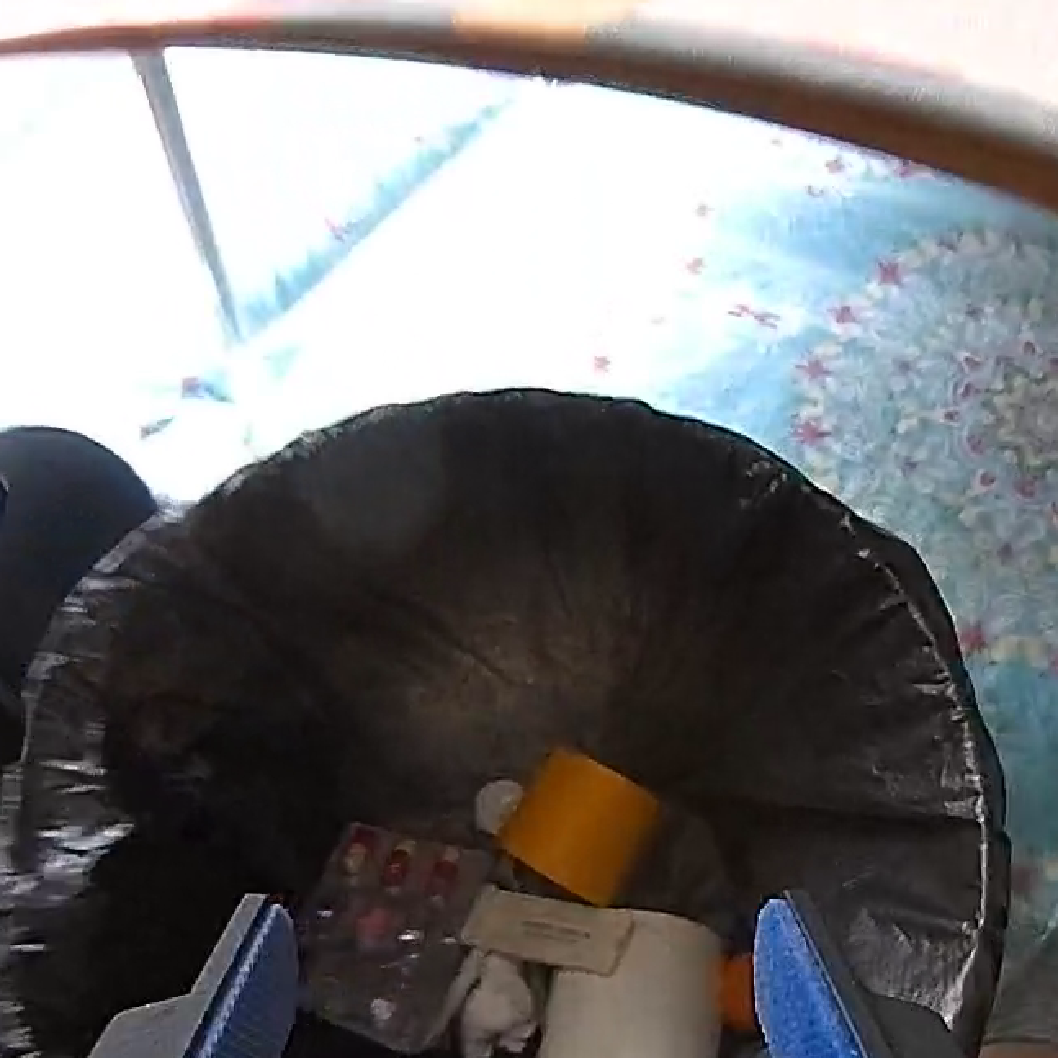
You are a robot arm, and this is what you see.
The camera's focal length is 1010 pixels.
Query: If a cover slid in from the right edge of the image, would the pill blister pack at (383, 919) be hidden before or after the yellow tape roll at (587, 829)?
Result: after
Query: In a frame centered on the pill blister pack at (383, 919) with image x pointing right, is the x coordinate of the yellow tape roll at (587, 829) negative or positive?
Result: positive
